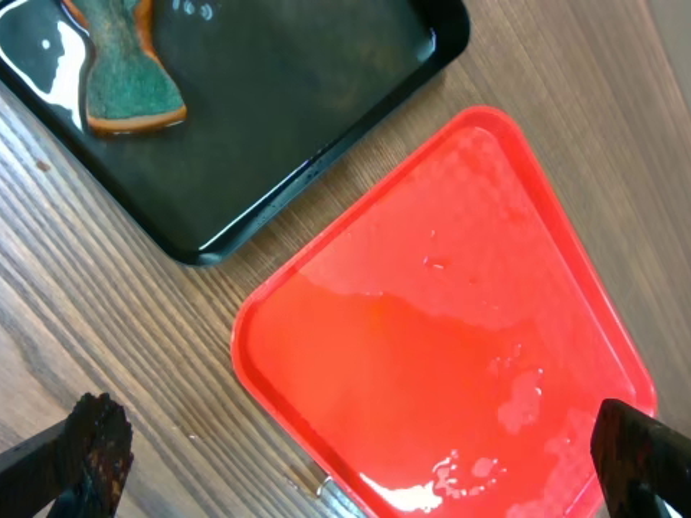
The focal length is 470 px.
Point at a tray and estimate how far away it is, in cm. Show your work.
Position in the image: (435, 353)
Edges: (334, 478), (588, 259)
Size in the image = sqrt((588 - 334)^2 + (478 - 259)^2) = 335 px
Actual size: about 30.1 cm
Depth = focal length * actual size / size in the image = 470 * 30.1 / 335 = 42.2 cm
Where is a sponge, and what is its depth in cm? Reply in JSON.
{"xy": [134, 102], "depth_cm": 25.5}
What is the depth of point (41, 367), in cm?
27.3
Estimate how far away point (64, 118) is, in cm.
26.4
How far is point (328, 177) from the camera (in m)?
0.341
